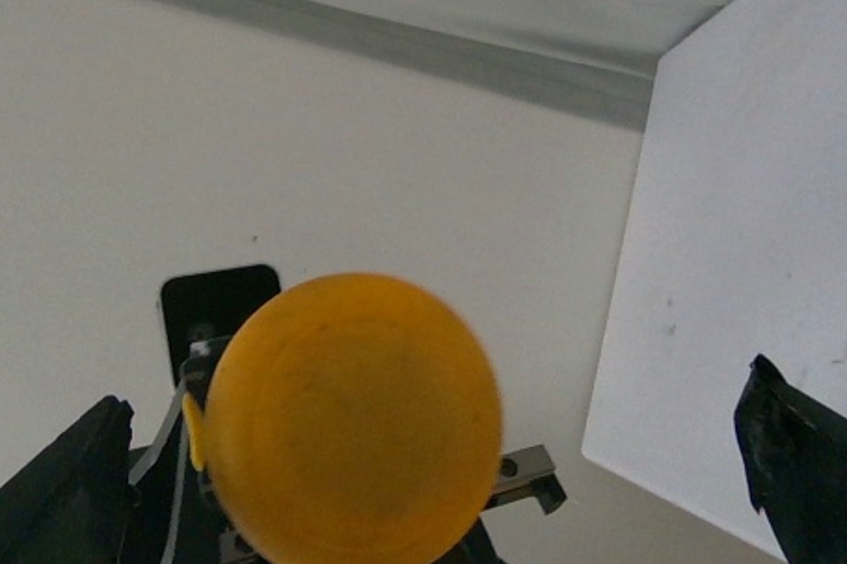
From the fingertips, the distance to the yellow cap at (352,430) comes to 0.6 inches.
